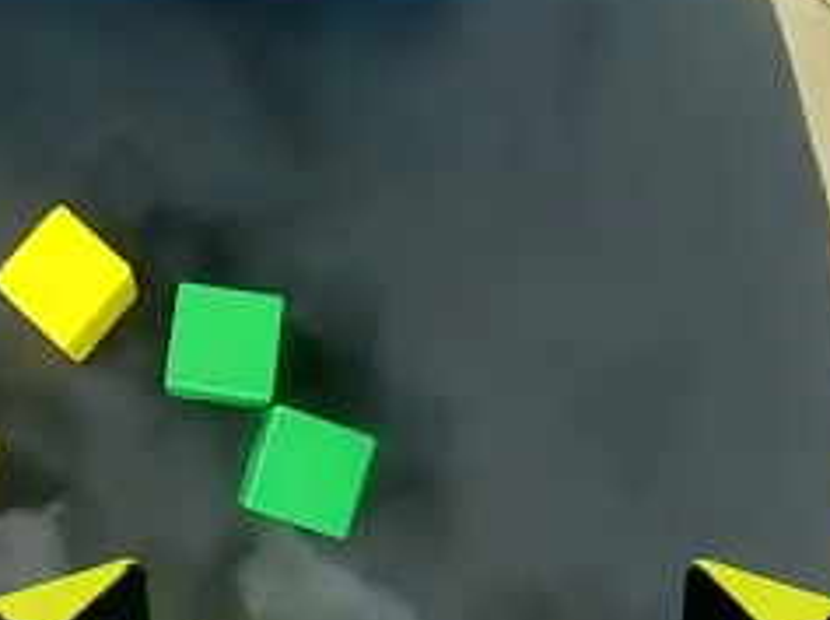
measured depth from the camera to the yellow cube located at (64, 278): 184 millimetres
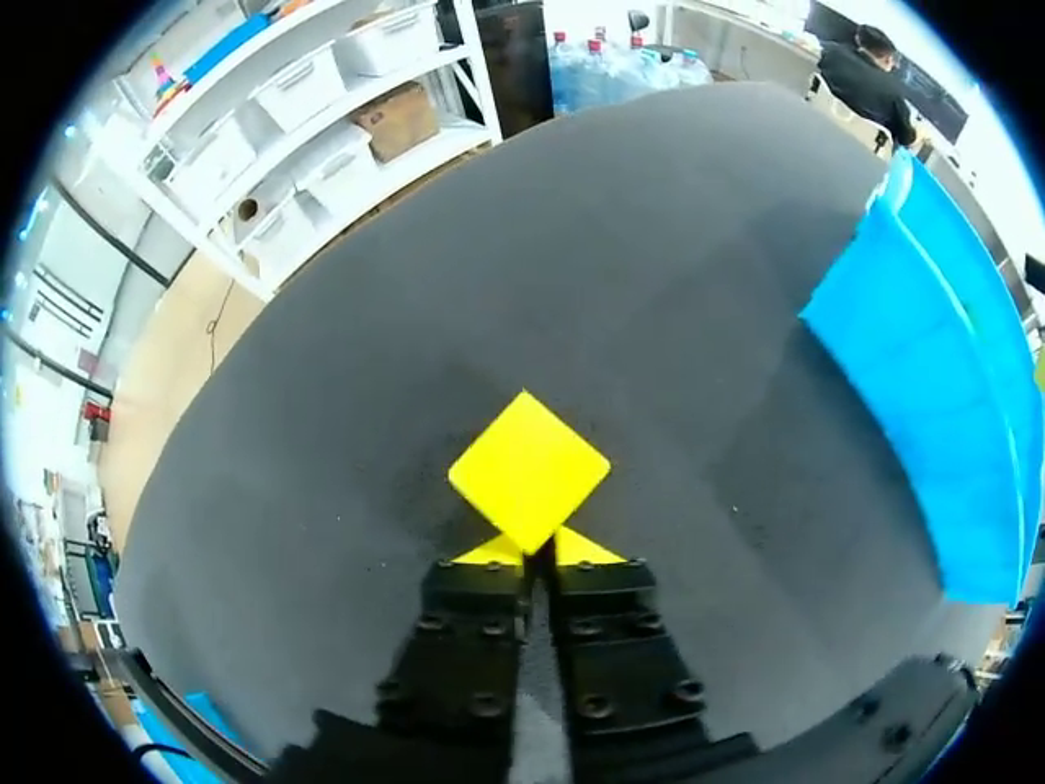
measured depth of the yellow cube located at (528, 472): 101 millimetres
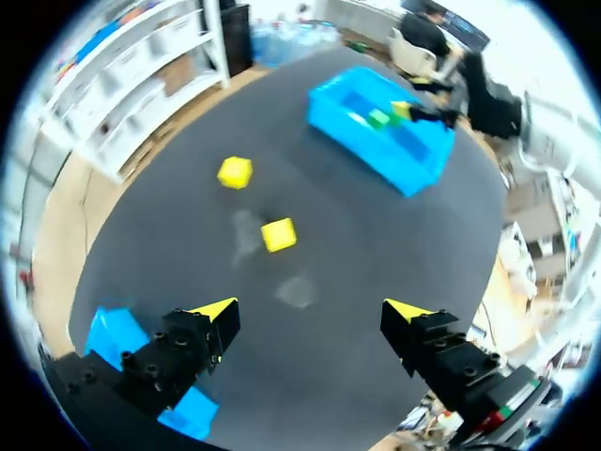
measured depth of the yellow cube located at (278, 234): 237 millimetres
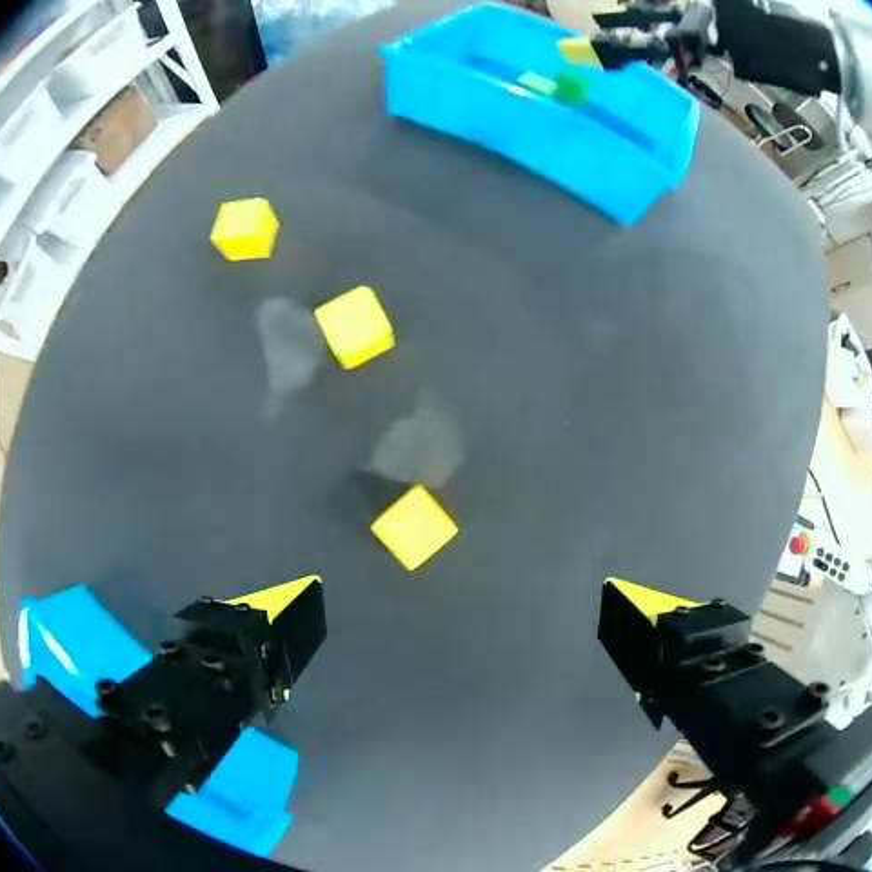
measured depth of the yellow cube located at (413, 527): 183 millimetres
